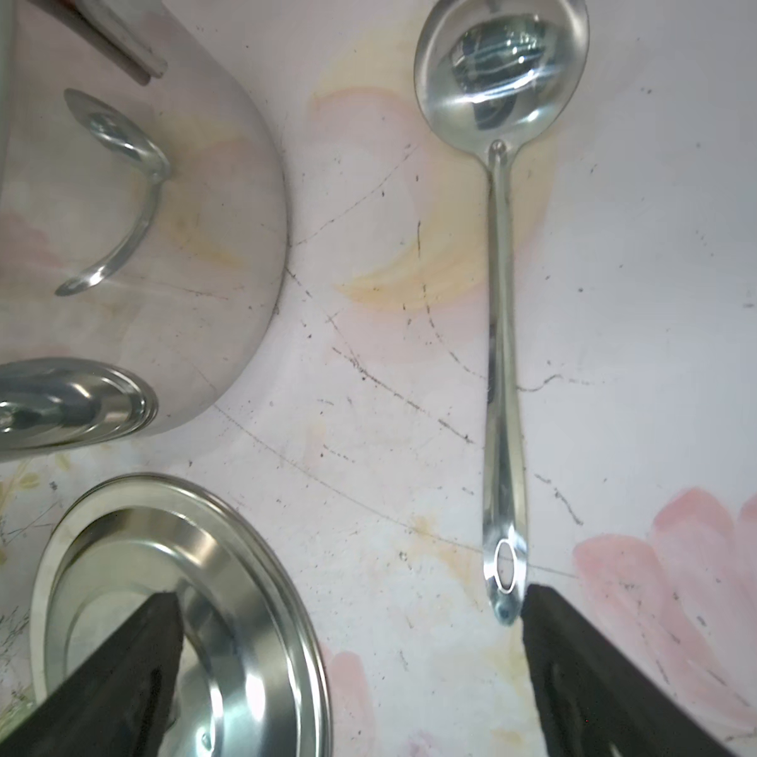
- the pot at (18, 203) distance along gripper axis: 2.2 inches.
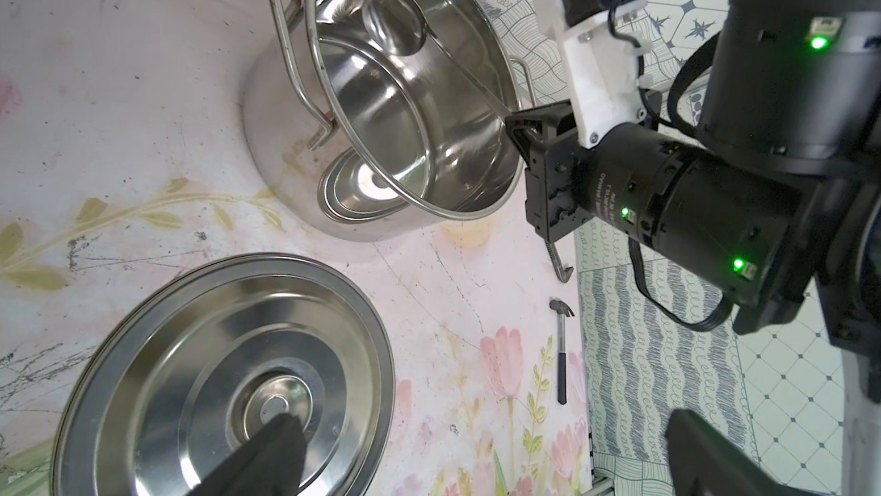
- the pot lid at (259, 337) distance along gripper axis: 7.9 inches.
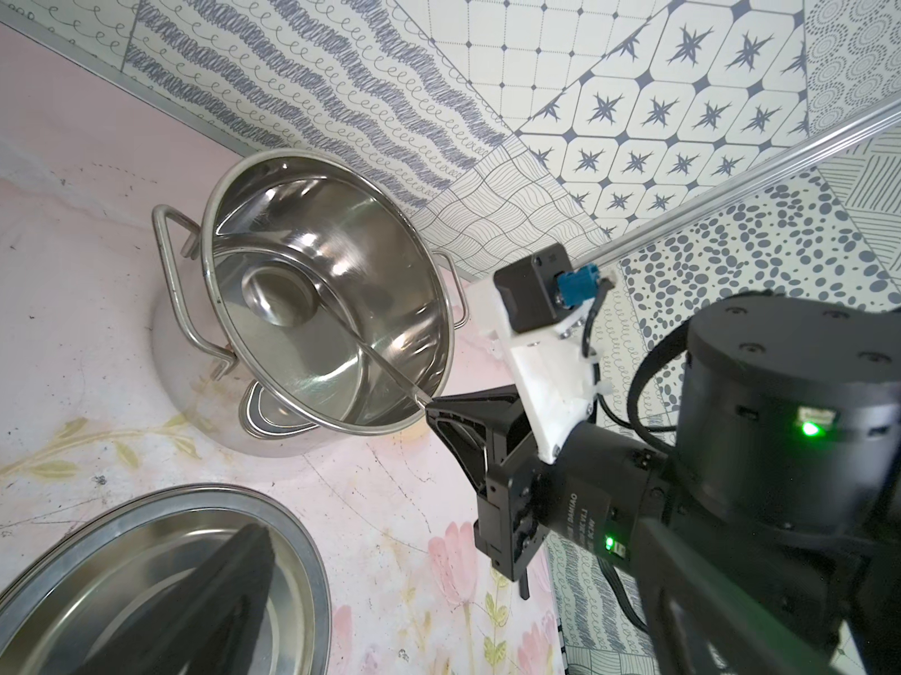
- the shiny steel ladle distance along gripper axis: 15.1 inches.
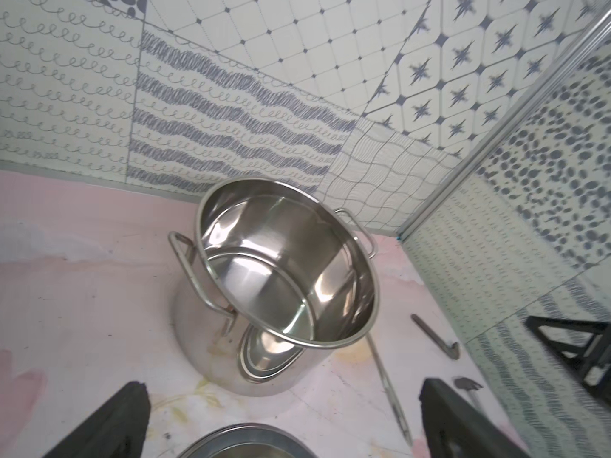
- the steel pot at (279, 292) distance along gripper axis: 14.5 inches.
